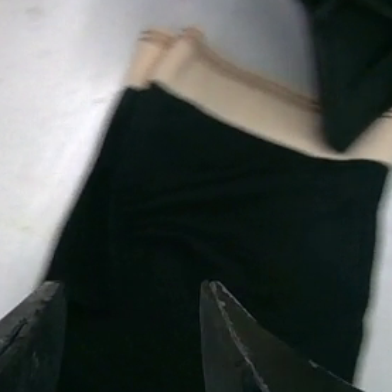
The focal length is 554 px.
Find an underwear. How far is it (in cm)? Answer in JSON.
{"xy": [234, 266], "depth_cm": 28.2}
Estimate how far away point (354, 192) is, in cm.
30.3
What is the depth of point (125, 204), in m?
0.277
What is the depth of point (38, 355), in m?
0.107
